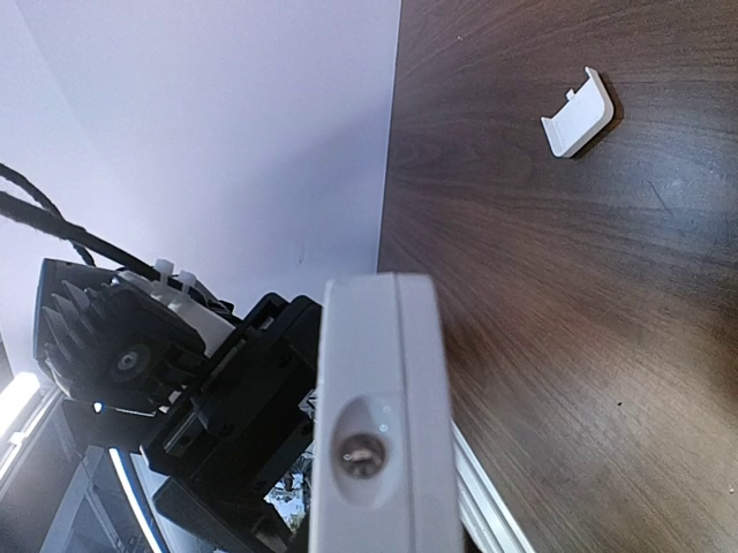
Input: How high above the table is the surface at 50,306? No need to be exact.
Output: Approx. 25 centimeters
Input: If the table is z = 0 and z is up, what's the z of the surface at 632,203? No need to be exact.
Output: Approx. 0 centimeters
